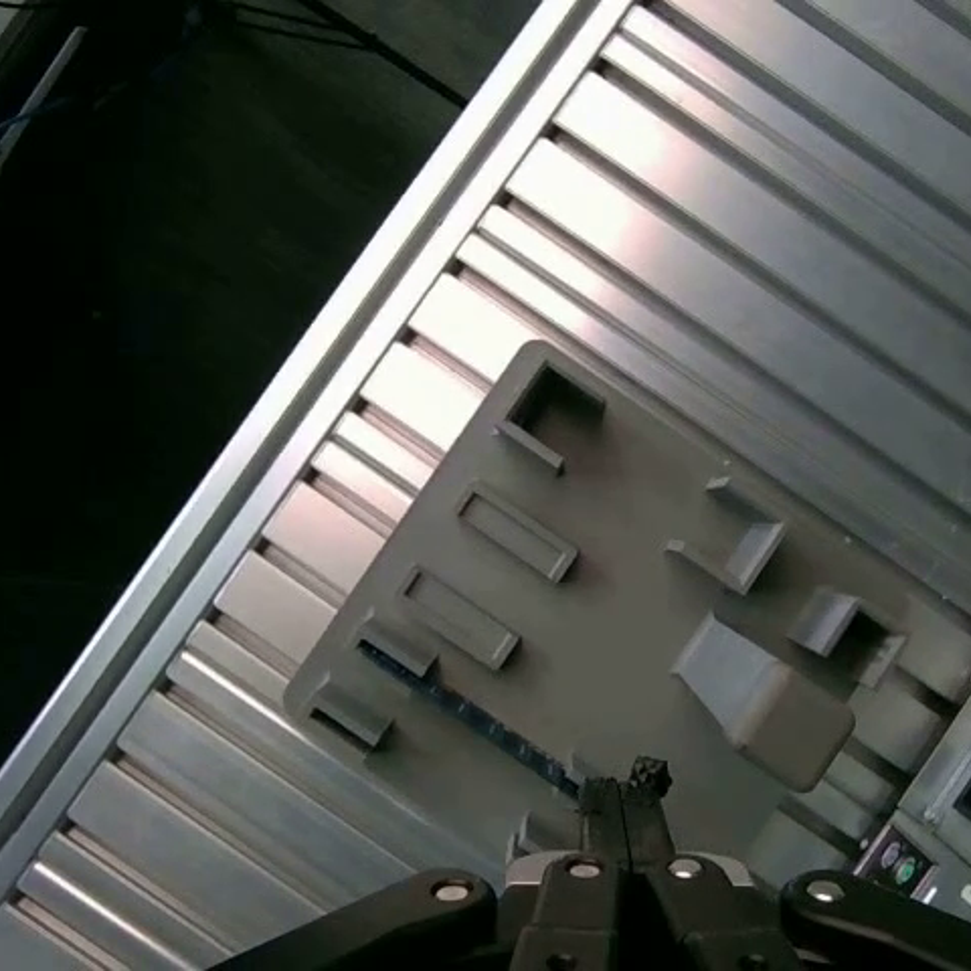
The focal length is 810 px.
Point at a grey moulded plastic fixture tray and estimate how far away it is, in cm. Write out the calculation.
Position in the image: (591, 585)
Edge pixels: (480, 838), (740, 462)
Apparent size = sqrt((740 - 480)^2 + (838 - 462)^2) = 457 px
Real size ≈ 21.2 cm
Distance = focal length * real size / apparent size = 810 * 21.2 / 457 = 37.6 cm
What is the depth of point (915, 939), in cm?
10.2
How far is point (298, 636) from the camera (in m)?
0.373
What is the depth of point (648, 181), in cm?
38.1
